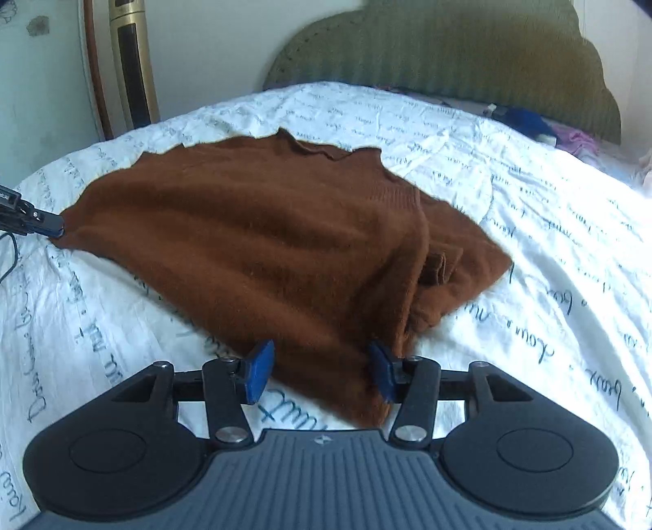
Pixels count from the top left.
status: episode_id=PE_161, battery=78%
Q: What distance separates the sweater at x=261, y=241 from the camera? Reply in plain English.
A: 22.1 cm or so.
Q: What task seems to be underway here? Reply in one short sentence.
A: A robot seems to be handling or folding a piece of clothing on a bed.
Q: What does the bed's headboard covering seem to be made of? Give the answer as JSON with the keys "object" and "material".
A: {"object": "headboard covering", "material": "fabric"}
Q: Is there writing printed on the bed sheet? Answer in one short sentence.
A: Yes, the sheet has writing printed on it.
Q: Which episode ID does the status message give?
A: PE_161
